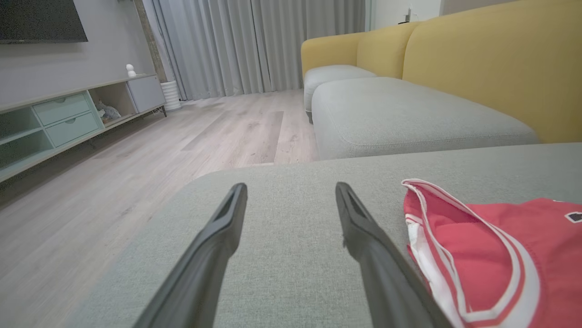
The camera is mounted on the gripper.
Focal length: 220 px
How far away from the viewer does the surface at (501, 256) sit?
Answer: Seen from the camera, the surface at (501, 256) lies at a depth of 168mm.
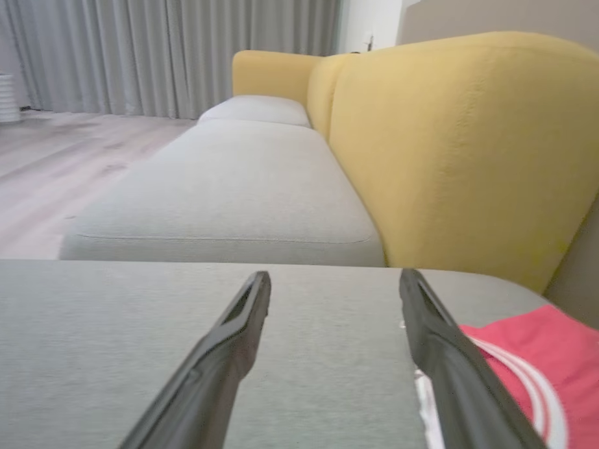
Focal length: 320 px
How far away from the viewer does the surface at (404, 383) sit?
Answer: Seen from the camera, the surface at (404, 383) lies at a depth of 236mm.
